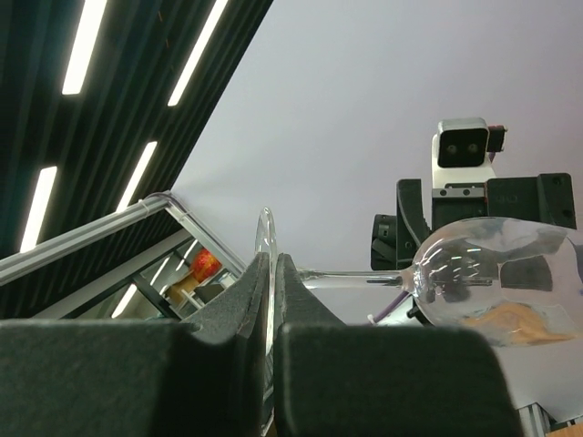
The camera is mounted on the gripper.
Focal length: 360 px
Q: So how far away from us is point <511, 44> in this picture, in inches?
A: 21.2 in.
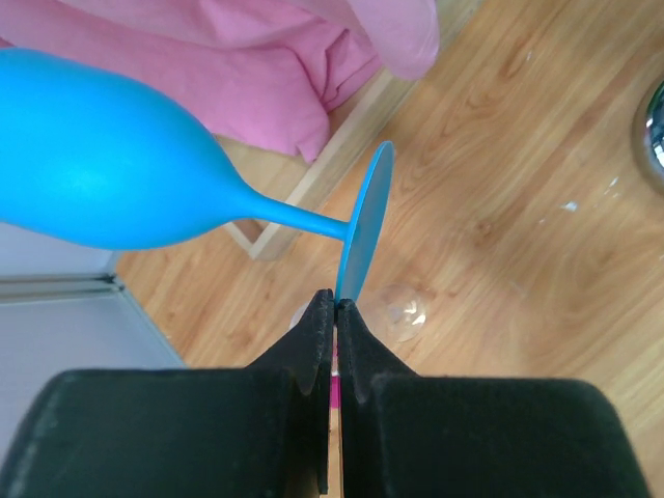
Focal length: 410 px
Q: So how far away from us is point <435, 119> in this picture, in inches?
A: 17.7 in.
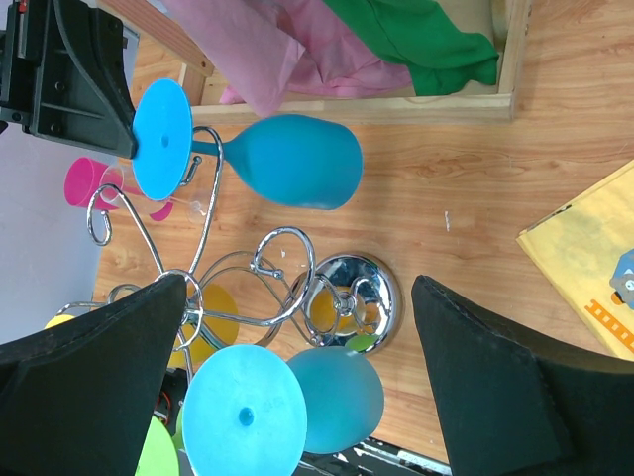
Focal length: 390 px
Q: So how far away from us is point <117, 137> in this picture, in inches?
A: 10.3 in.
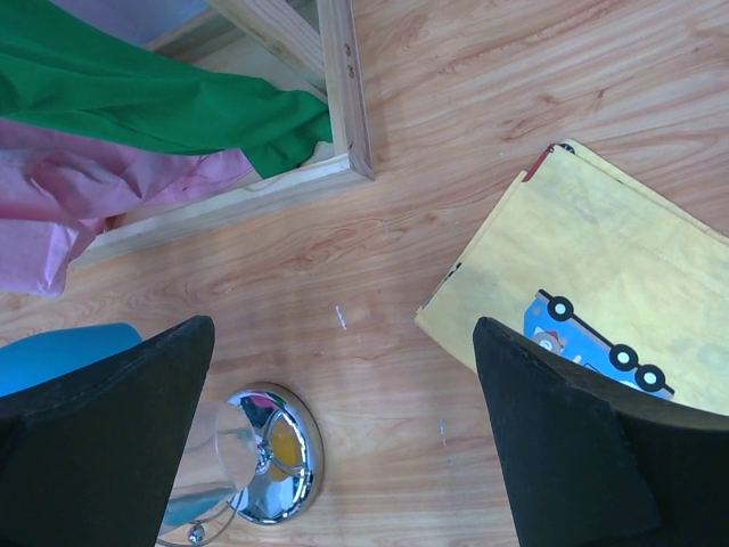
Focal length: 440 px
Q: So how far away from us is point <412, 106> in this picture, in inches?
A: 17.1 in.
